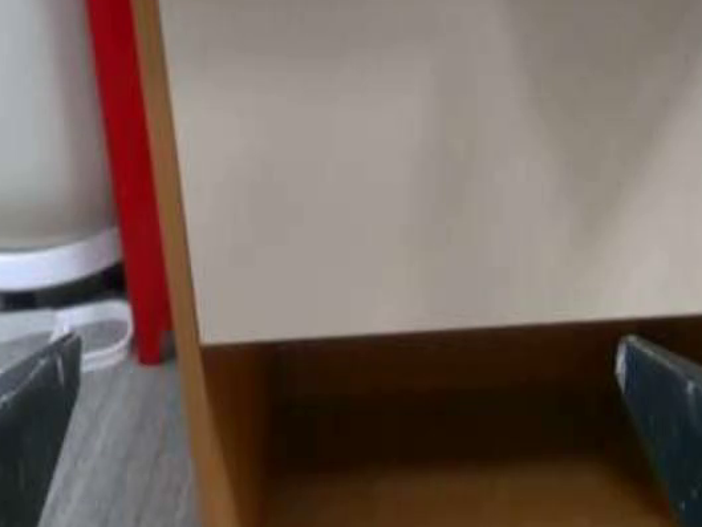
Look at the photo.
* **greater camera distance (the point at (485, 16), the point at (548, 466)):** the point at (548, 466)
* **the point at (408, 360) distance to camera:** 67.7 centimeters
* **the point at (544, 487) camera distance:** 56.8 centimeters
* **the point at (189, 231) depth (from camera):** 30.8 centimeters
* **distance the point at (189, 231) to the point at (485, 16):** 15.0 centimeters
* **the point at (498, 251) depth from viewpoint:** 31.9 centimeters
